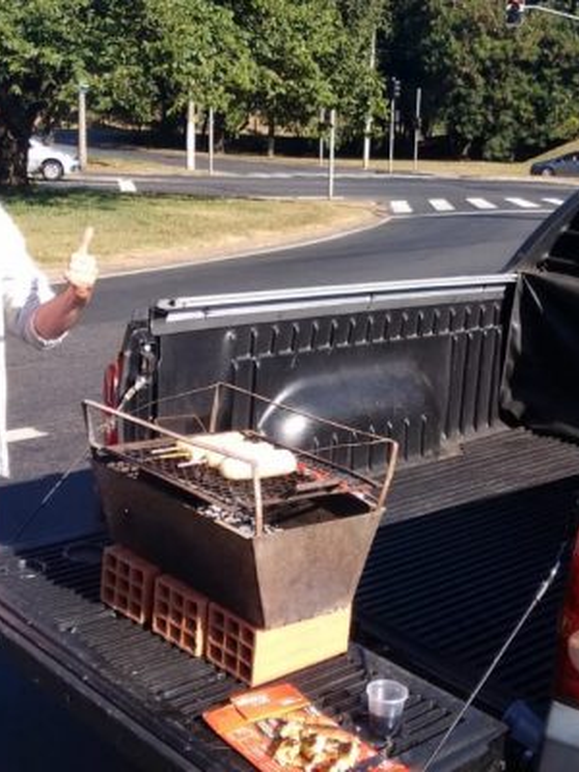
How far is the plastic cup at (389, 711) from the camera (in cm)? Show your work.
Edge pixels: (386, 677), (386, 738)
Actual size ≈ 12.5 cm
Apparent size = 738 - 677 = 61 px
Focal length ≈ 1150 px
Distance from the camera = focal length × actual size / apparent size = 1150 × 12.5 / 61 = 235.7 cm
